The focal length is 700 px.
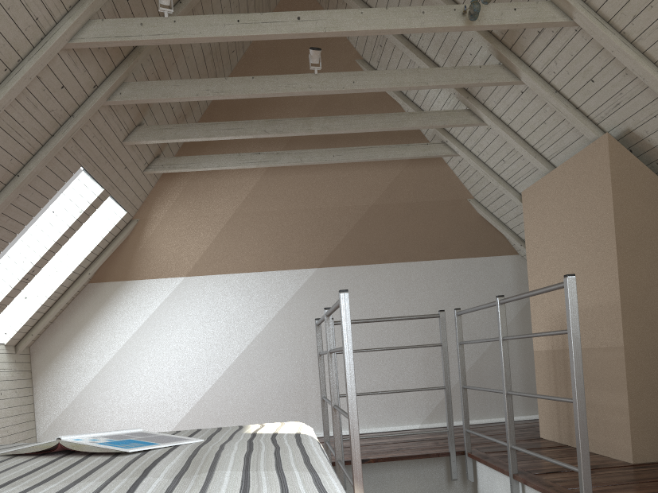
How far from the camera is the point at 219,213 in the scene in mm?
5125

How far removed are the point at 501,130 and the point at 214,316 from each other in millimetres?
2489

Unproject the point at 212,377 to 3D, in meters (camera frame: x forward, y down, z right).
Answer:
(5.22, 0.99, -0.89)

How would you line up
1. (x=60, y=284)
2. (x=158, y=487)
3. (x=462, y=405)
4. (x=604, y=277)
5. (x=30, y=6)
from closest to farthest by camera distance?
1. (x=158, y=487)
2. (x=30, y=6)
3. (x=604, y=277)
4. (x=462, y=405)
5. (x=60, y=284)

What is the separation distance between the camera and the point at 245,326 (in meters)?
5.30

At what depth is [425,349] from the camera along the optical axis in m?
5.37

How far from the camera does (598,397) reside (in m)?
3.46

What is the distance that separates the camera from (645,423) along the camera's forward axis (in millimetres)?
3162

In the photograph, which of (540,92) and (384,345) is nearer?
(540,92)

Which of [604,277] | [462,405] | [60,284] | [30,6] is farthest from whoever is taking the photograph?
[60,284]

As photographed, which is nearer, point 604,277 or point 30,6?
point 30,6

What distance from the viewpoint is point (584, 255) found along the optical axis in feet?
11.9

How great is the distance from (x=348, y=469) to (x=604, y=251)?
77.6 inches

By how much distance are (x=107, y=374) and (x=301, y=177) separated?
2052mm

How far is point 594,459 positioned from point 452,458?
0.85 meters

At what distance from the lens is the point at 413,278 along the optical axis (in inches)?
215

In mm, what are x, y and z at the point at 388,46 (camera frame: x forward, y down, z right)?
(4381, -1166, 353)

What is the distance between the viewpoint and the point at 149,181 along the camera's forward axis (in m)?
4.83

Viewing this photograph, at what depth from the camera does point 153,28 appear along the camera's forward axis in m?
2.87

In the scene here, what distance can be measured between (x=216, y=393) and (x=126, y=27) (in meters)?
3.04

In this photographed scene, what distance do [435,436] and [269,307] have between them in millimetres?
1589

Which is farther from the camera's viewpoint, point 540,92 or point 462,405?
point 462,405

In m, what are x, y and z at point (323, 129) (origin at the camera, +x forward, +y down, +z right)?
(4.11, -0.65, -0.03)
